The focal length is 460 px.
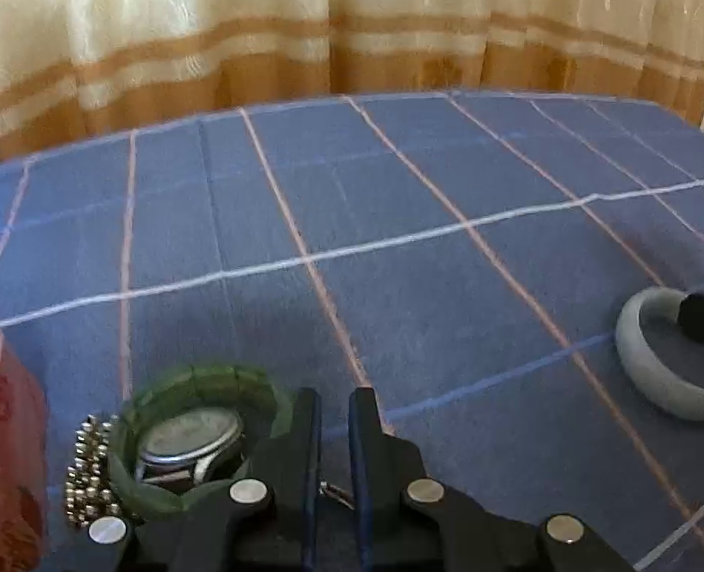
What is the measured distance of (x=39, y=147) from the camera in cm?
54.4

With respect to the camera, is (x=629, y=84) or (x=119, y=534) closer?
(x=119, y=534)

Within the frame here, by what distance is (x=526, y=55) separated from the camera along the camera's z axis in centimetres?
82.0

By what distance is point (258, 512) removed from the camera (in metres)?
0.071

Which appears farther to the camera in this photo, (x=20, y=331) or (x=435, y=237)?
(x=435, y=237)

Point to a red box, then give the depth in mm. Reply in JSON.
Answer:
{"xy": [3, 441], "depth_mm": 107}

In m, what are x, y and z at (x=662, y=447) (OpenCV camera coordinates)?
(0.122, 0.063, 0.141)

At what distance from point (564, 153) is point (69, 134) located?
664 millimetres

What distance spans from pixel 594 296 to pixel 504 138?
6.77 inches

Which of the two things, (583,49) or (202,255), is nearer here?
(202,255)

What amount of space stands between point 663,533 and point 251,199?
25.4 cm

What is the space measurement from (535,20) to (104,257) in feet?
3.111

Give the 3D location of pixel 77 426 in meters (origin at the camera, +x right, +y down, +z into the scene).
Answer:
(-0.101, 0.053, 0.142)

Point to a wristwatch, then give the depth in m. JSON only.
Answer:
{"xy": [192, 437], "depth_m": 0.124}

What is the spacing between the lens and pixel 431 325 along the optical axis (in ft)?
0.613

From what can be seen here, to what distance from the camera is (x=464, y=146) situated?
30.9 centimetres

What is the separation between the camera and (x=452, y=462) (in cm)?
14.1

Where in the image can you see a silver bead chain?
(87, 471)

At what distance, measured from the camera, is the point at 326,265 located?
21.2 centimetres

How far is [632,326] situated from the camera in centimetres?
17.2

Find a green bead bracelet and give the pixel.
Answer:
(206,380)
